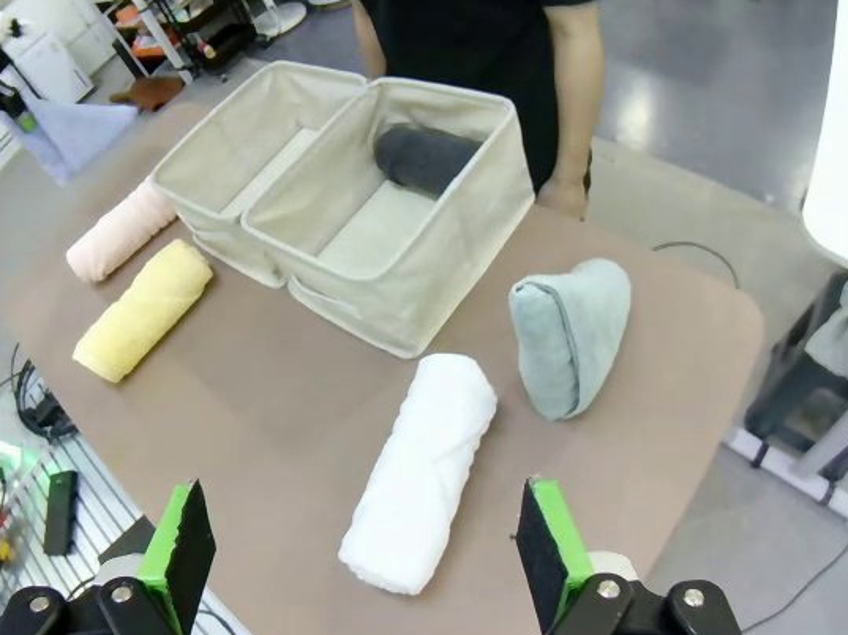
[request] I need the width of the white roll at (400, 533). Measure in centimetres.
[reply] 7.8 cm
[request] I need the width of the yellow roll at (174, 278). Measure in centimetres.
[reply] 7.9 cm
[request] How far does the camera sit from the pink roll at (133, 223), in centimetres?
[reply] 87.2 cm
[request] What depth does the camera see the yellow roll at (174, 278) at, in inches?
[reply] 29.5 in
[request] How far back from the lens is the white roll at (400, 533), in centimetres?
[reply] 46.5 cm
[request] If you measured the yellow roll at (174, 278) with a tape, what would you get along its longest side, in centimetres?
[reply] 21.6 cm
